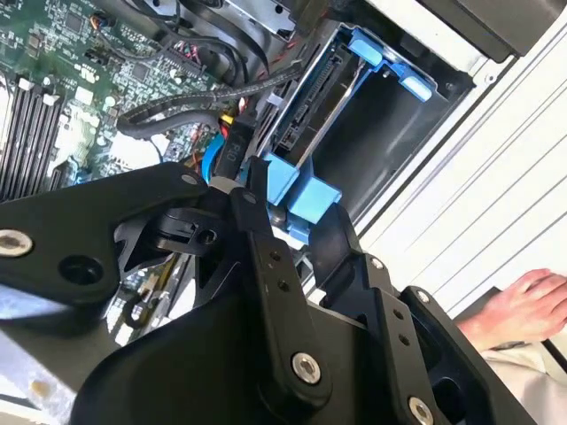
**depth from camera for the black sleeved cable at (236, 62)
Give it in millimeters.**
~301 millimetres

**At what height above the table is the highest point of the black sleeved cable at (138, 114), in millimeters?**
~165 millimetres

